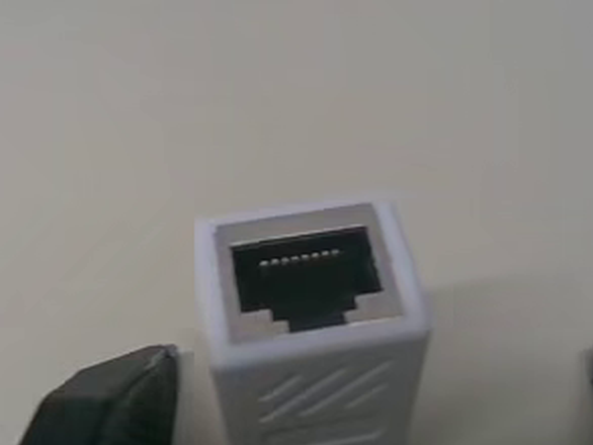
How far apart are the spot at <339, 413> and the spot at <452, 439> in real space, point to point? Tell me briefly.
Straight line: 2.2 centimetres.
Point to the white coupler.
<314, 344>
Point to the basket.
I can't tell, because I don't see any basket.
